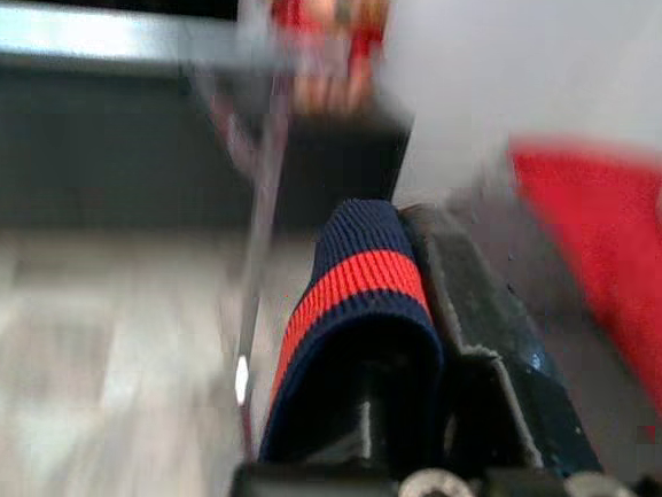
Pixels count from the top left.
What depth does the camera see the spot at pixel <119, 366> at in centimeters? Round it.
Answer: 116
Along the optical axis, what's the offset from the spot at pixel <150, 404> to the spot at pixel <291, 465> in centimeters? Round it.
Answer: -102
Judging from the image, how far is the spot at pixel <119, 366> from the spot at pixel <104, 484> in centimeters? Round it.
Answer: 31
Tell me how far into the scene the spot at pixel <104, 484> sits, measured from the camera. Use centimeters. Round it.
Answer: 92
